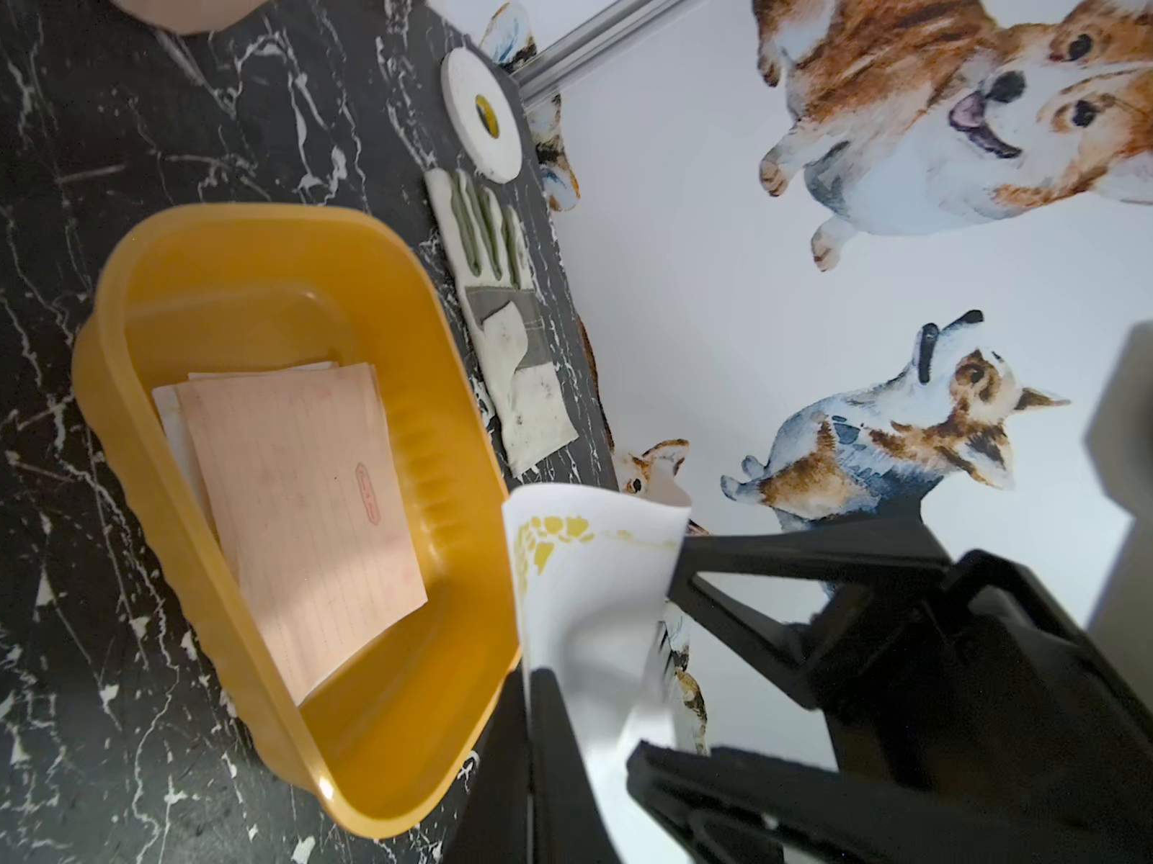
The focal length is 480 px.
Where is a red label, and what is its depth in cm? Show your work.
Position in the image: (362, 472)
Edge pixels: (359, 464), (376, 525)
Apparent span = sqrt((376 - 359)^2 + (525 - 464)^2) = 63 px
Actual span ≈ 3.2 cm
Distance from the camera = focal length * actual span / apparent span = 480 * 3.2 / 63 = 24.4 cm
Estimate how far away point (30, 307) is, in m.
0.174
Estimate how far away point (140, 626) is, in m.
0.183
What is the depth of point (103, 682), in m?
0.172
